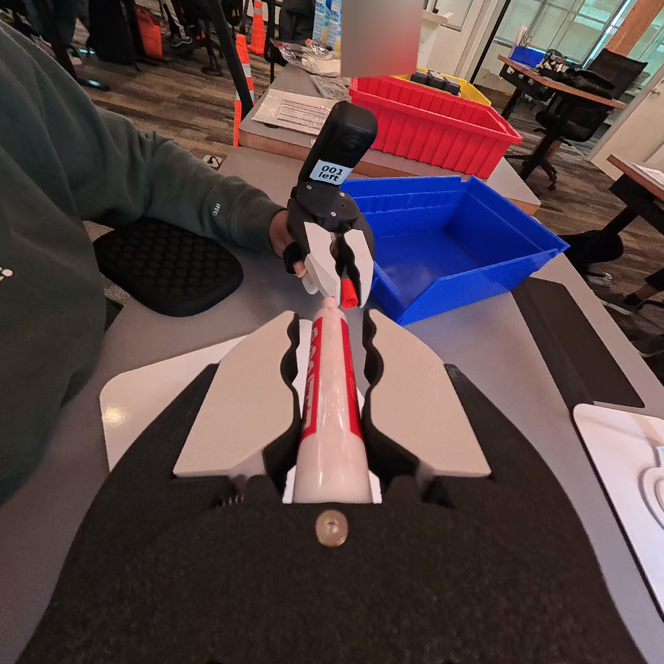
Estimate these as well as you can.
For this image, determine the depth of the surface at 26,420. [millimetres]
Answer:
208 mm
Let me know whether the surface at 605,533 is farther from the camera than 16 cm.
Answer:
yep
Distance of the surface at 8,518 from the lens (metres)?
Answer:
0.197 m
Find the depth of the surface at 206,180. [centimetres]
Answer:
37.5 cm
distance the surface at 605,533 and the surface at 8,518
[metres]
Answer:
0.509 m
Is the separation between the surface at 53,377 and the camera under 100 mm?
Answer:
nope
